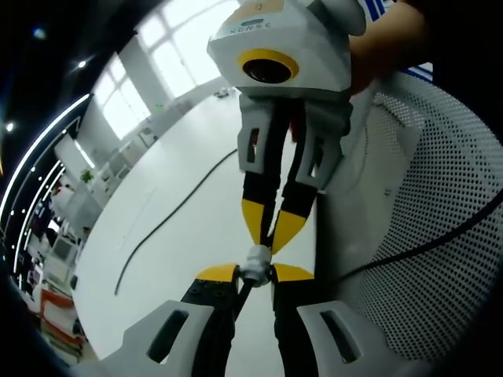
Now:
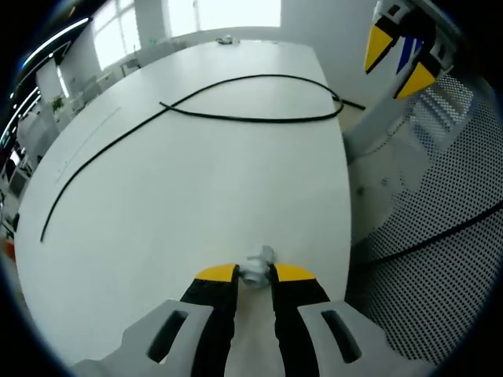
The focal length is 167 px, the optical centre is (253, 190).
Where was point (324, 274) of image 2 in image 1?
hidden
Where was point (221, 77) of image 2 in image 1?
[227, 145]
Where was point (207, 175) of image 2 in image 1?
[230, 235]
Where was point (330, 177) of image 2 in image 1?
hidden
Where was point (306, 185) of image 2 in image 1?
hidden
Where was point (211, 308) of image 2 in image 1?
on the gripper
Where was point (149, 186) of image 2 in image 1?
[198, 246]
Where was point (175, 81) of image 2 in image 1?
[194, 155]
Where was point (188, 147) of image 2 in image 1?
[216, 218]
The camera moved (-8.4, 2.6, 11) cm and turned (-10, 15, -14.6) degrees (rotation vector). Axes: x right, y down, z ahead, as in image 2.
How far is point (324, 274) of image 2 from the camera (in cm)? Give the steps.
Match in image 1: hidden, so can't triangulate
Depth: about 12.0 cm
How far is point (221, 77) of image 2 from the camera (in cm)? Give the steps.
Match in image 1: (227, 145)
Lens distortion: too large to triangulate
Depth: about 36.7 cm
